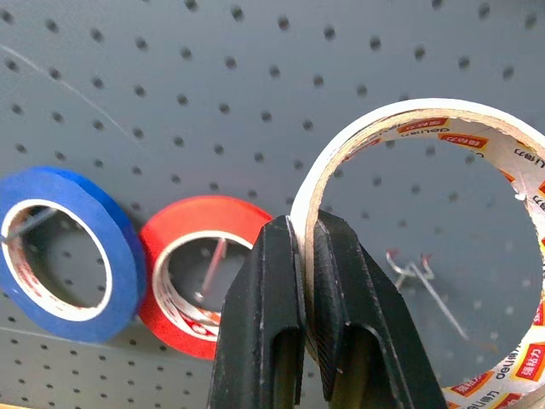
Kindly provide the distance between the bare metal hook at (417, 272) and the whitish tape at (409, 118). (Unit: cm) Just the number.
16
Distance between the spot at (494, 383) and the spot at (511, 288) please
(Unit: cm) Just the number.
14
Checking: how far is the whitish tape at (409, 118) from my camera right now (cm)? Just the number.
9
